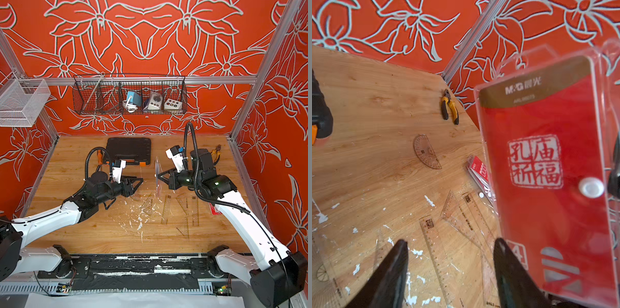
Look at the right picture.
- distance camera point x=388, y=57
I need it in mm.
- roughly 522 mm
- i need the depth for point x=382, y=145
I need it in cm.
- roughly 33.7 cm
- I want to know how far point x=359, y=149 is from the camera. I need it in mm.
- roughly 297 mm
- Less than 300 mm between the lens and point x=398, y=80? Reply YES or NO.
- NO
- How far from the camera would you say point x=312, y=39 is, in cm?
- roughly 35.4 cm
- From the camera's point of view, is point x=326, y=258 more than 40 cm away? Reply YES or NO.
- NO
